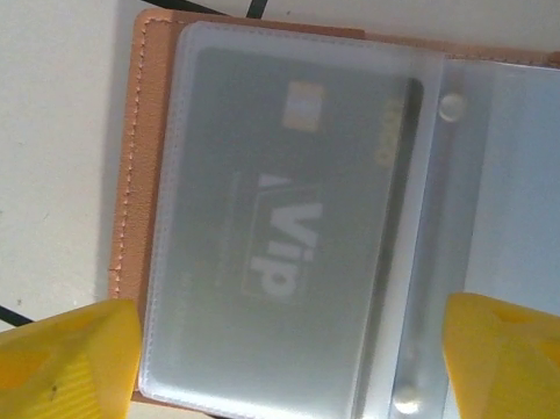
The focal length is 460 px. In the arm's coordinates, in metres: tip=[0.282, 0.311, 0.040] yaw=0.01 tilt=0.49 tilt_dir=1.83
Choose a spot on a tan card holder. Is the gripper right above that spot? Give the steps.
Tan card holder: pixel (135, 160)
Spot straight below the gripper: (298, 293)
Error right in the picture ≈ -0.043 m
Error up in the picture ≈ 0.033 m
Picture right, in the arm's axes = (cos(yaw), sin(yaw)) = (cos(0.01), sin(0.01)) = (1.000, 0.010)
Picture up, in the arm's axes = (-sin(yaw), cos(yaw)) = (-0.010, 1.000)
Move = error right × picture right + error up × picture up = -0.043 × (1.000, 0.010) + 0.033 × (-0.010, 1.000) = (-0.043, 0.033) m
Goal = tip + move = (0.282, 0.311) + (-0.043, 0.033) = (0.239, 0.344) m
Distance to move = √((-0.043)² + 0.033²) = 0.054 m
Lined up (within 0.02 m)? 0.054 ≥ 0.02, so no
